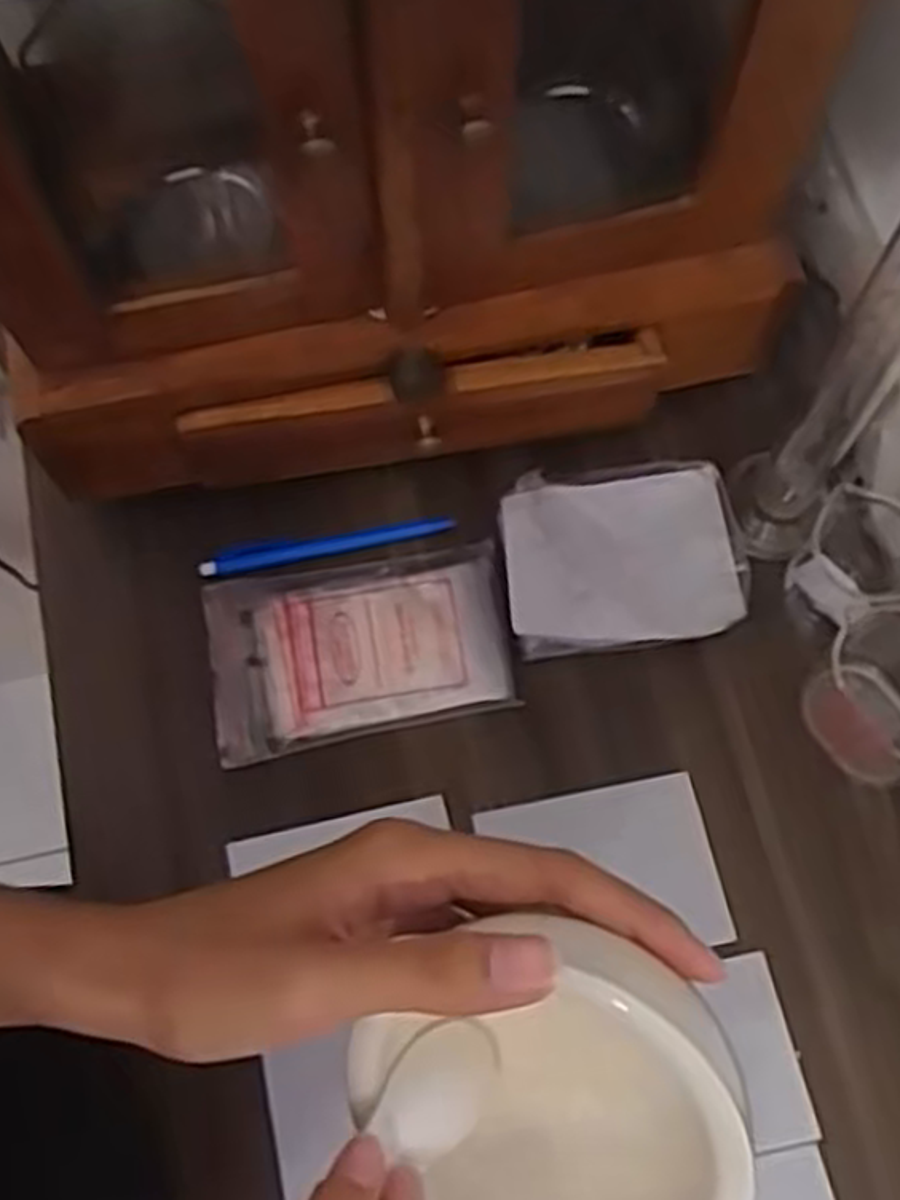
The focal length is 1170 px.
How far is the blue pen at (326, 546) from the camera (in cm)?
64.0
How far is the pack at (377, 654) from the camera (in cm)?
60.9
